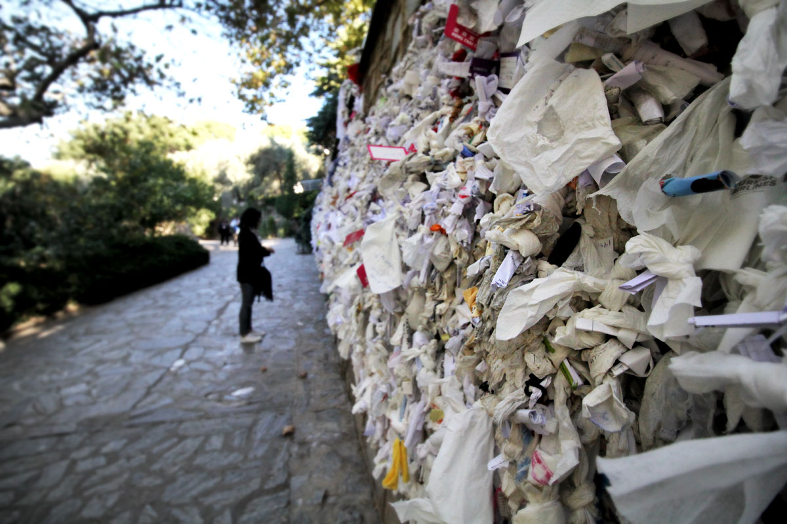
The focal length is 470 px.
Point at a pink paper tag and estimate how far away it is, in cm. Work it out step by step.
Location: (389, 152)
Edges: (369, 152), (414, 152)
Size in pixels = 414 − 369 = 45 px
Physical size ≈ 11.6 cm
Distance from the camera = focal length × physical size / size in pixels = 470 × 11.6 / 45 = 121.2 cm
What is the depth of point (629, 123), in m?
0.62
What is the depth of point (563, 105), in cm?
63.9
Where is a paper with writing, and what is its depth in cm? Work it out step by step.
Location: (382, 256)
Edges: (380, 221), (384, 292)
Size in pixels = √((384 − 380)² + (292 − 221)²) = 71 px
Physical size ≈ 17.7 cm
Distance from the camera = focal length × physical size / size in pixels = 470 × 17.7 / 71 = 117.2 cm
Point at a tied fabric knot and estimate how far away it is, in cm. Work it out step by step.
Location: (674, 286)
Edges: (652, 235), (684, 335)
Size in pixels = √((684 − 652)² + (335 − 235)²) = 105 px
Physical size ≈ 11.9 cm
Distance from the camera = focal length × physical size / size in pixels = 470 × 11.9 / 105 = 53.3 cm
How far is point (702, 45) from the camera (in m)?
0.56
